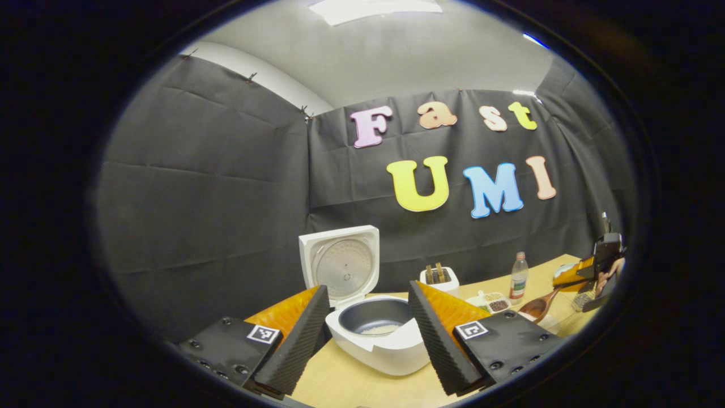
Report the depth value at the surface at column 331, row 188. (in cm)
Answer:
roughly 115.2 centimeters
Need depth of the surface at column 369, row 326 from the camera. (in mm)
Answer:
roughly 466 millimeters
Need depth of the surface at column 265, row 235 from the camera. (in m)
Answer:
roughly 0.837 meters
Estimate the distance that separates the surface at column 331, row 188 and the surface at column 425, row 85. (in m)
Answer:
roughly 2.601 meters
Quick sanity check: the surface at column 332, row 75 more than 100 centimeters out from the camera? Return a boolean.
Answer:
true
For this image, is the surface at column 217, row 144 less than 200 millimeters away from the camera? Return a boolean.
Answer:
false
